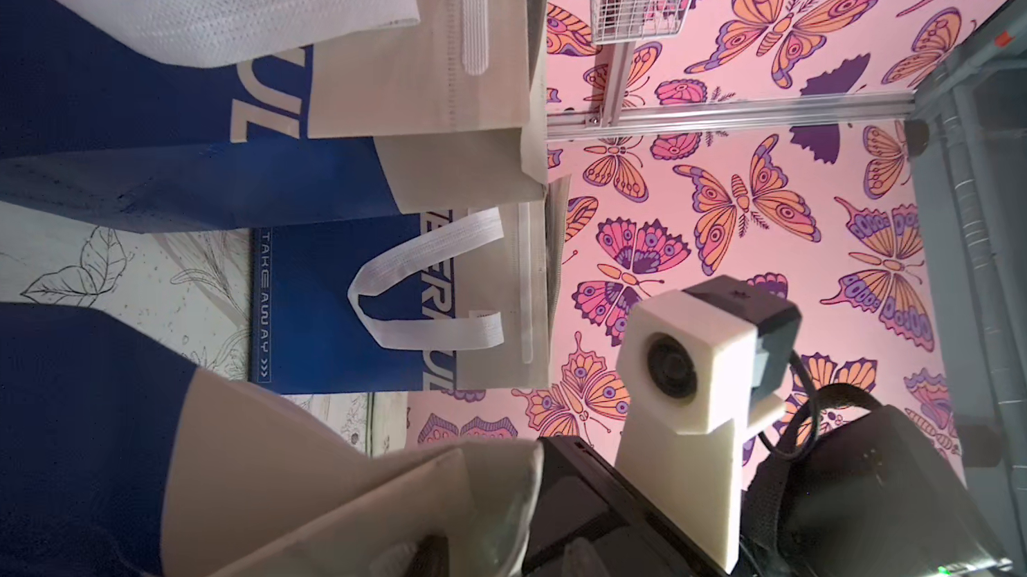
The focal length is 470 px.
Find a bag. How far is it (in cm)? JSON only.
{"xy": [405, 302], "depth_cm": 41.7}
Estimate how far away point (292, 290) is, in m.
0.424
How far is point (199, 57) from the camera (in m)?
0.175
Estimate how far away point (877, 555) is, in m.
0.165
